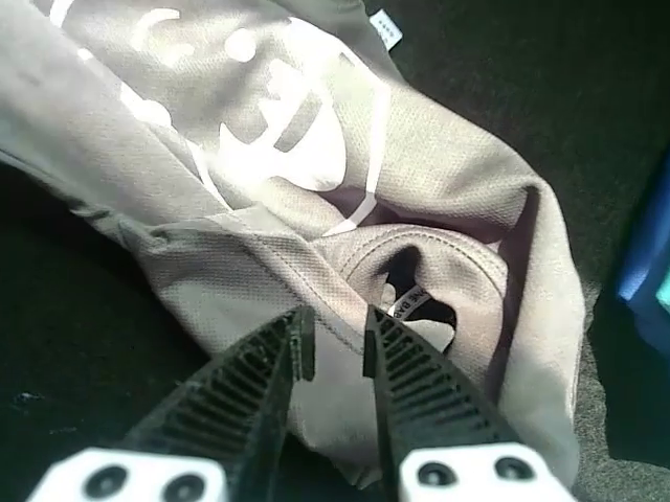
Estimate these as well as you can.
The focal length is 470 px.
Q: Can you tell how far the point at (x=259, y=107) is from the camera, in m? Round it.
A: 0.19
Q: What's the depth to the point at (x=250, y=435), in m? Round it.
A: 0.09
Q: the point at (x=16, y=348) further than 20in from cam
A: Nope
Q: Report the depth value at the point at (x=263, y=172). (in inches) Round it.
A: 7
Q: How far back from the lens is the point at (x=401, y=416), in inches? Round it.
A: 4
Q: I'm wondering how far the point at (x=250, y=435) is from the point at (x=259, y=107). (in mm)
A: 134
